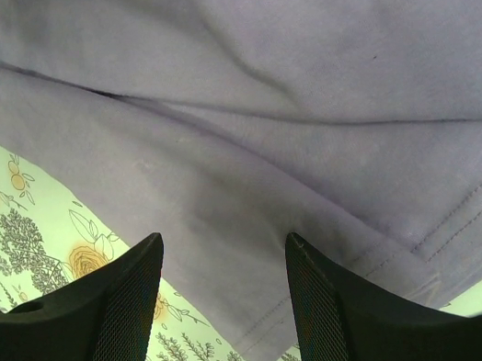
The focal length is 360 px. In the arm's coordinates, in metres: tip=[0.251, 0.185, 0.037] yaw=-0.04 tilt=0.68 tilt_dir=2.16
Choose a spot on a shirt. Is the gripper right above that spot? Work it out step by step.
Shirt: at (272, 329)
Going straight down, the gripper lands at: (242, 222)
Gap right in the image ~ 0.015 m
Gap up in the image ~ -0.058 m
Image right, in the arm's axes = (cos(yaw), sin(yaw)) = (cos(-0.04), sin(-0.04)) = (0.999, -0.040)
Image up, in the arm's axes = (-sin(yaw), cos(yaw)) = (0.040, 0.999)
Move = gap right * image right + gap up * image up = 0.015 * (0.999, -0.040) + (-0.058) * (0.040, 0.999) = (0.013, -0.059) m
Target = tip + move = (0.251, 0.185) + (0.013, -0.059) = (0.264, 0.126) m
Length of the move = sqrt(0.013**2 + (-0.059)**2) = 0.060 m
Lined up (within 0.02 m)? 0.060 >= 0.02, so no
